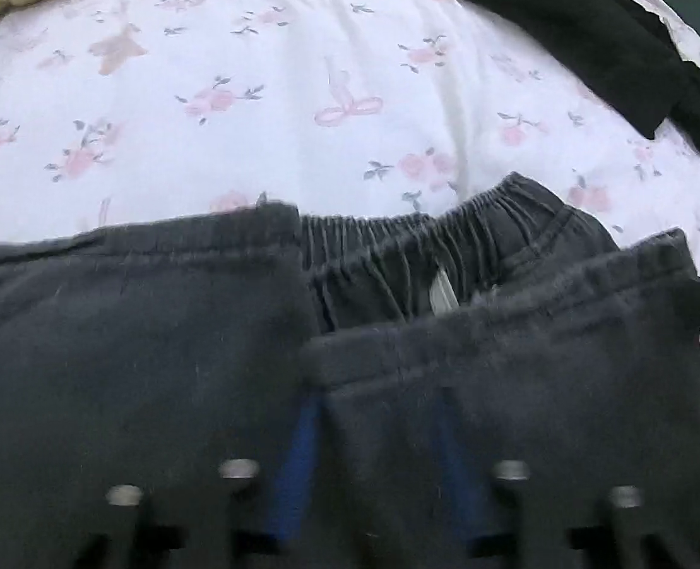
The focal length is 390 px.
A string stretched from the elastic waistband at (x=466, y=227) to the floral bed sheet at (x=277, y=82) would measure sixteen centimetres.
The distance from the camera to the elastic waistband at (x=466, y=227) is seventeen centimetres.
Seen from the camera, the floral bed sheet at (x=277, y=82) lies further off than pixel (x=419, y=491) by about ten centimetres.
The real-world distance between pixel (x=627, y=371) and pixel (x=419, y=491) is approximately eleven centimetres.
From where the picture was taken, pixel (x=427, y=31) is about twenty-seven centimetres away.
